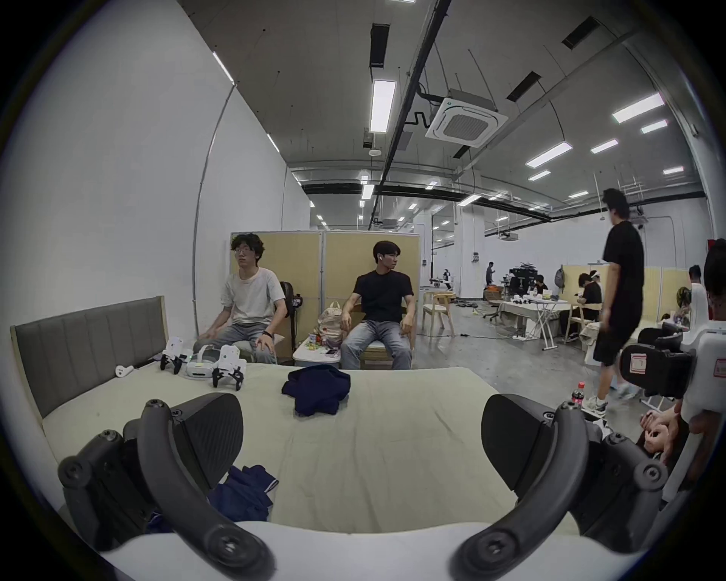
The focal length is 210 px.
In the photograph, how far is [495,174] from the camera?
6096mm

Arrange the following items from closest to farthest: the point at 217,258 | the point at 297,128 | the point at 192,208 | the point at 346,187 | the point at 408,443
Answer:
the point at 408,443
the point at 192,208
the point at 217,258
the point at 297,128
the point at 346,187

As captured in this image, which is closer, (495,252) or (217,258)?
(217,258)

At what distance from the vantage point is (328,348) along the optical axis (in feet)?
6.00

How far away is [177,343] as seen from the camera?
89.8 centimetres

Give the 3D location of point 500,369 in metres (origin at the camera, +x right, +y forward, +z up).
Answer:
(1.542, 2.007, -0.878)

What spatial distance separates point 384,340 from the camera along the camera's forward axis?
5.337 feet

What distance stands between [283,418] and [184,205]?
1718 mm

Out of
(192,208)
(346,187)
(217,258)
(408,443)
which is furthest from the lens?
(346,187)

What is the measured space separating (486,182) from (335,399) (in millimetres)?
8505

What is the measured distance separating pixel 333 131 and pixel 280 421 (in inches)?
272.78

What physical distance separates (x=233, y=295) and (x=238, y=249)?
0.37 m

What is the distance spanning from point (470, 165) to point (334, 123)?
4.11m

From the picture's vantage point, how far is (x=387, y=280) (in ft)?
6.10

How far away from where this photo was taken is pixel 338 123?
15.848 feet

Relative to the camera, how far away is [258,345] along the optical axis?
123.0 centimetres

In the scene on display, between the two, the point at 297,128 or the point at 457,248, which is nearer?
the point at 297,128

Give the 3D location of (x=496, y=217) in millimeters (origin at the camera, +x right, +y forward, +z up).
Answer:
(5391, 7287, 3002)

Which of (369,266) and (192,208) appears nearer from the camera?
(192,208)

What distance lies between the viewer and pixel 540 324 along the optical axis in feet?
9.04

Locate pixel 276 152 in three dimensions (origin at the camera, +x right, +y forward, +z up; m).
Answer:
(-1.493, 3.009, 2.402)

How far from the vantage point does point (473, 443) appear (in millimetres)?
525

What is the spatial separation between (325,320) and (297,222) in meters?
3.58
